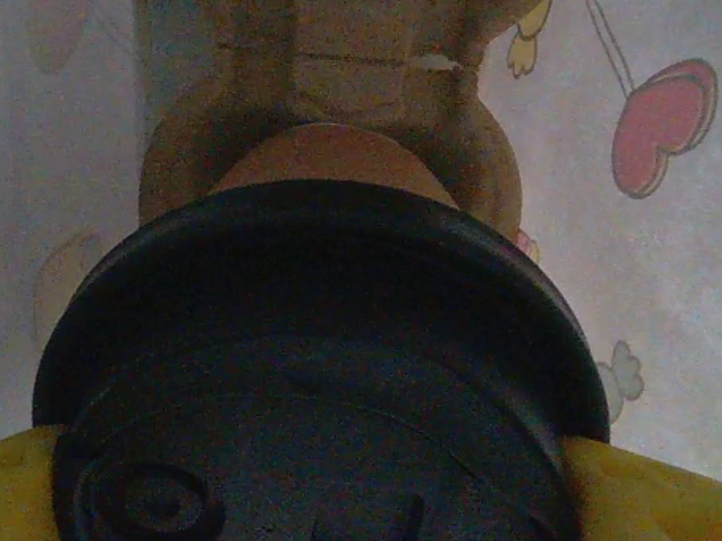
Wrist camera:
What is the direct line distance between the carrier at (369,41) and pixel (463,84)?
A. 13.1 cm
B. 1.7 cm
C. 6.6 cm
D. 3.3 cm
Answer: D
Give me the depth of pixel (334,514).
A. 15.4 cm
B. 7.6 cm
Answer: B
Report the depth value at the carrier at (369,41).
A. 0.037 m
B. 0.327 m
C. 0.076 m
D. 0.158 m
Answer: D
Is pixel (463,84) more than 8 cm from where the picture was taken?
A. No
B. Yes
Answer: B
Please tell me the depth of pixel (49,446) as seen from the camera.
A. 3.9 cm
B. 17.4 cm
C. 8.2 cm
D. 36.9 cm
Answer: C
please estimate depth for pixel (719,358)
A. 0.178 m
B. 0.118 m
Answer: B
